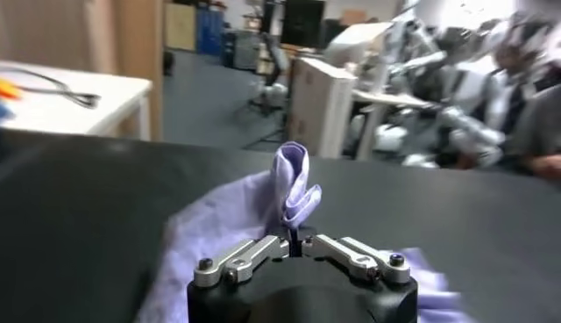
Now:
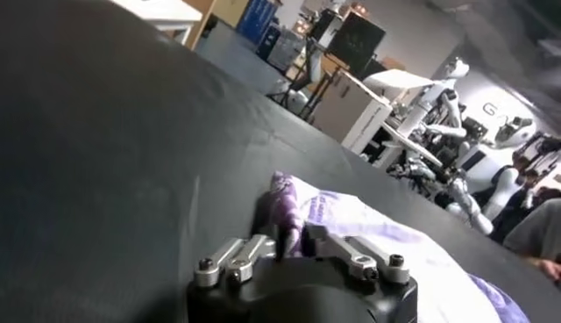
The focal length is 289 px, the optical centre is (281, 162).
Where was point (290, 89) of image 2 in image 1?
[266, 87]
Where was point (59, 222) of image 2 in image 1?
out of view
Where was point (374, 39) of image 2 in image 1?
[316, 14]
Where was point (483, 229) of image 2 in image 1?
[492, 141]
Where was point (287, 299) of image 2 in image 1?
on the gripper
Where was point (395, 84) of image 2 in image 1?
[358, 40]
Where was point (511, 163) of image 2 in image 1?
[494, 68]
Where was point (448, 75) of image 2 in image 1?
[405, 6]
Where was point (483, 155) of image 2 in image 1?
[465, 72]
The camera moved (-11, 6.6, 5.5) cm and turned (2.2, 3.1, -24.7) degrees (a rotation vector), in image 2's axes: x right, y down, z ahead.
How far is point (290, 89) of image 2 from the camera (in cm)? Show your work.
Match in image 1: (266, 87)
Lens distortion: small
Corrected for the turn = (266, 87) rotated by (-2.2, -3.1, 24.7) degrees = (281, 96)
Shift in x = 281 - 290 = -9 px, too small to triangulate
Depth by eye ~ 372.8 cm
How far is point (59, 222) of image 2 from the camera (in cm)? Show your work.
Match in image 1: out of view, so can't triangulate
Depth by eye ~ 15.1 cm
